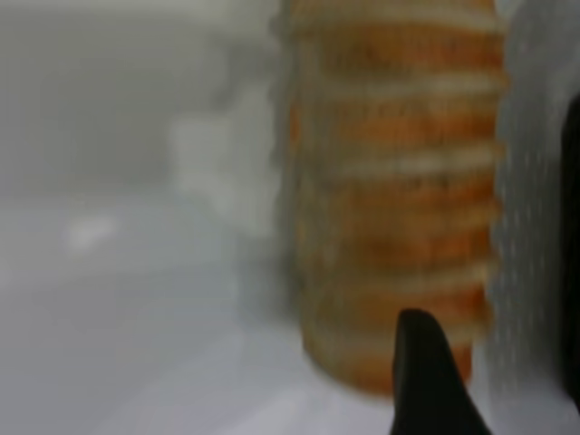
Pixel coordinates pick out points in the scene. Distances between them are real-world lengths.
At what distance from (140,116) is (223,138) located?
25mm

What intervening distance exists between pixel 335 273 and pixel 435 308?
3.0cm

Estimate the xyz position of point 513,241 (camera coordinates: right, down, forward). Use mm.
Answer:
(88, 7, 227)

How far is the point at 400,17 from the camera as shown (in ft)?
0.484

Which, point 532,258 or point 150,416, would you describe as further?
point 532,258

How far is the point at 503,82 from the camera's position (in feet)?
0.554

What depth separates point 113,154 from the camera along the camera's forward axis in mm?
160

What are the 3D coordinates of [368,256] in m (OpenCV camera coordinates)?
(0.020, 0.009, 0.155)

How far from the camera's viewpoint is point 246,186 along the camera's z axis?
0.177 meters

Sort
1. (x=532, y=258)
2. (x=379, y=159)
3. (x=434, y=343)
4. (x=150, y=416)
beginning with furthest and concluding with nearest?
(x=532, y=258) > (x=150, y=416) > (x=379, y=159) > (x=434, y=343)

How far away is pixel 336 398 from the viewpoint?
0.202m

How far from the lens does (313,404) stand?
0.198 metres

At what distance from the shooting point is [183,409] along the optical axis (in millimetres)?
178

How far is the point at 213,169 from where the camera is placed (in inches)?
6.79

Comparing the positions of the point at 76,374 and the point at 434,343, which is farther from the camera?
the point at 76,374

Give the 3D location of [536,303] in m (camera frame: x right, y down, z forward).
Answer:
(0.102, 0.033, 0.237)

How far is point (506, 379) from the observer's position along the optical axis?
235 millimetres

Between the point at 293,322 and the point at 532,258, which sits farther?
the point at 532,258

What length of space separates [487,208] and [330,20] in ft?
0.232

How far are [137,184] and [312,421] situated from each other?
104mm

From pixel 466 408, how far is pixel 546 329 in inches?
1.74

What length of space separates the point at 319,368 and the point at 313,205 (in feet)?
0.169

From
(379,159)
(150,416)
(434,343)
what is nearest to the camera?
(434,343)
